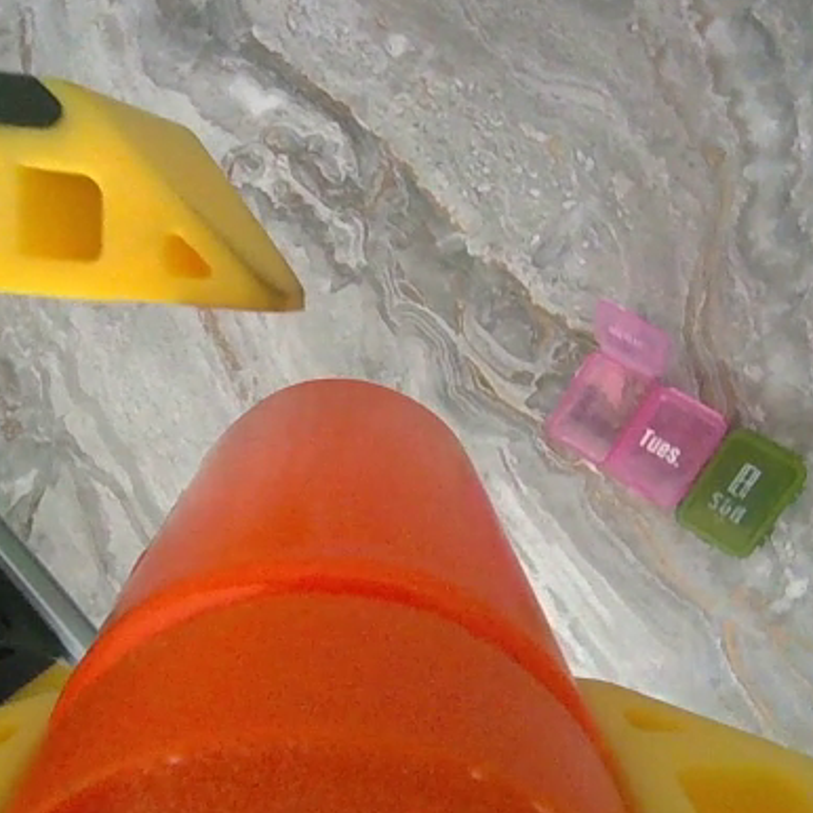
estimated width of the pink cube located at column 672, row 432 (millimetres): 30
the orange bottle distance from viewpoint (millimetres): 51
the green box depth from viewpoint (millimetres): 284
